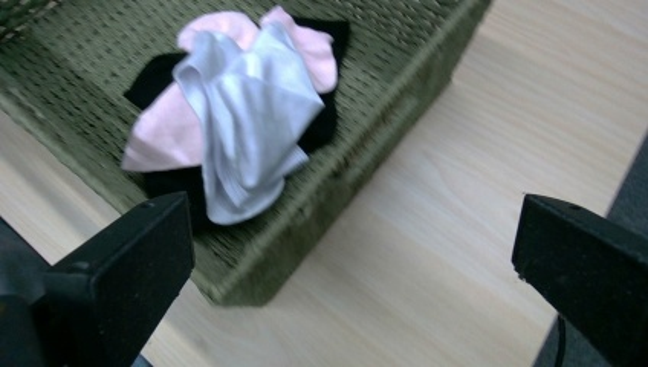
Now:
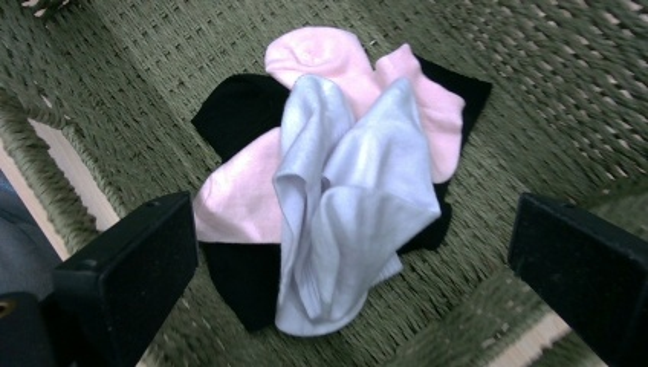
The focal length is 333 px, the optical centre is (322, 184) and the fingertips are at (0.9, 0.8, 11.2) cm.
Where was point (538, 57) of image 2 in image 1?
out of view
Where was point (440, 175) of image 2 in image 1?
[323, 86]
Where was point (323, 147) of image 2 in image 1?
[215, 62]
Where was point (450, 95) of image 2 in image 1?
[319, 34]
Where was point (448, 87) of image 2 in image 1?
[315, 28]
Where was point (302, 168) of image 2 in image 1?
[196, 63]
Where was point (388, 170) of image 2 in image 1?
[274, 78]
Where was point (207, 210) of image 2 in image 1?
[138, 140]
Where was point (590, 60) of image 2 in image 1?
out of view
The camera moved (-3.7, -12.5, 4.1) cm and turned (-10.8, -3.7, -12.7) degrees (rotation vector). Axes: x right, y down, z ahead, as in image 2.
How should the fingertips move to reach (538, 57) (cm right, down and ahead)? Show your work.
Same point in image 1: out of view, so can't triangulate
Estimated depth ≈ 20.7 cm
Right of the camera ≈ 13.6 cm
Down from the camera ≈ -8.0 cm
From the fingertips = (right, down, depth) - fingertips = (13.6, -8.0, 20.7) - (0.9, 0.8, 11.2) = (12.7, -8.8, 9.5) cm
Between the fingers? no
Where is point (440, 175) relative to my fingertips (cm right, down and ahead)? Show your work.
Same point in image 1: (323, 86)
Lens distortion: small
Without the rotation = (323, 86) rotated by (10.8, 3.7, 12.7) degrees = (376, 18)
Shift in y = 18 - 175 = -157 px
Pixels from centre = 18 - 184 = -166 px
Depth = (focal length · move down - pixels from centre · move ahead) / shift = (333 · (-12.5) - (-166) · 4.1) / (-157) = (-4162.5 - (-680.6)) / (-157) = -3481.9 / (-157) = 22.2 cm
Right of the camera = (x - centre x) · depth / focal length = (440 - 322) · 22.2 / 333 = 7.9 cm
Down from the camera = (y - centre y) · depth / focal length = (175 - 184) · 22.2 / 333 = -0.6 cm
From the fingertips = (right, down, depth) - fingertips = (7.9, -0.6, 22.2) - (0.9, 0.8, 11.2) = (7.0, -1.4, 11.0) cm
Between the fingers? no
